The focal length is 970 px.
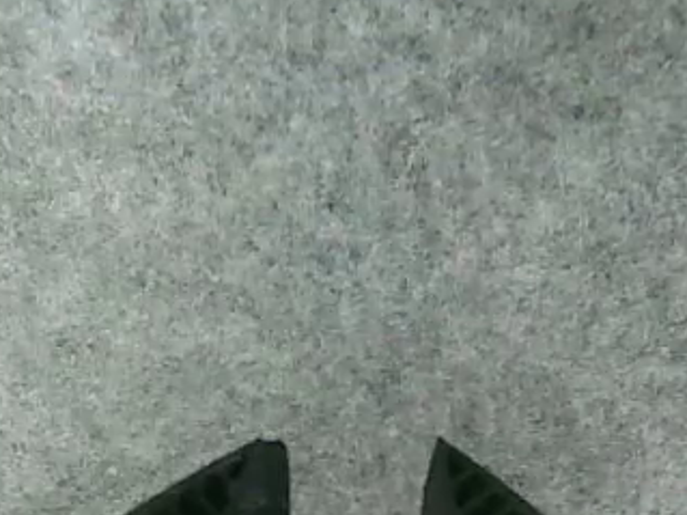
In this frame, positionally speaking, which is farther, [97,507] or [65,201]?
[97,507]

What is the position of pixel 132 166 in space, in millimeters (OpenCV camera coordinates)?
(-46, -20, 213)

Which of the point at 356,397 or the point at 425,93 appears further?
the point at 356,397

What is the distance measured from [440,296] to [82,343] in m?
0.084

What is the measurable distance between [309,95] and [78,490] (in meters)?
0.114

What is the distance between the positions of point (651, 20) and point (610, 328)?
0.223 ft

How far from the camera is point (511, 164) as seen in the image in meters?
0.211

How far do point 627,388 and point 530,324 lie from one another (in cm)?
2.9

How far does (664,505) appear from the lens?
0.779ft

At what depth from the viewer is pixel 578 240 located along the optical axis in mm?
216

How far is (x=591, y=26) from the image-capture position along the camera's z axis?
7.95 inches

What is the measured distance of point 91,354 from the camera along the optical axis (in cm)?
22.9

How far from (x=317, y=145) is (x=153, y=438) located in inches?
3.29

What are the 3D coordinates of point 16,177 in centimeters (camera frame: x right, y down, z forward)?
(-7.2, -1.7, 21.5)

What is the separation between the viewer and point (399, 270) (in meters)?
0.220

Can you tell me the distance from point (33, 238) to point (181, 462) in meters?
0.065

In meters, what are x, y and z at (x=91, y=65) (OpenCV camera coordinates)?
(-0.053, -0.040, 0.206)

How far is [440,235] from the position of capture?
21.7 cm

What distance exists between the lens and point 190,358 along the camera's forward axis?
0.228 meters

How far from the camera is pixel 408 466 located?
0.237 meters
